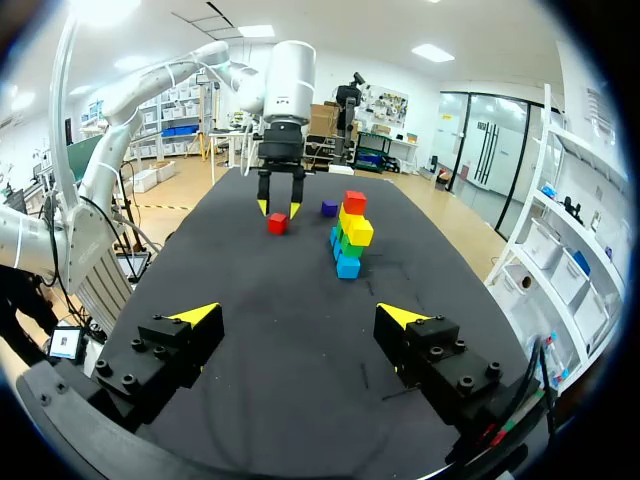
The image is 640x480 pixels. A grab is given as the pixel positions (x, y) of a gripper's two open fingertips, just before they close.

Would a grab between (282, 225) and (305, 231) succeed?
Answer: No

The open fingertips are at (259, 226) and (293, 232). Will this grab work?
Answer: Yes

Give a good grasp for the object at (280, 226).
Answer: [[266, 224], [289, 229]]

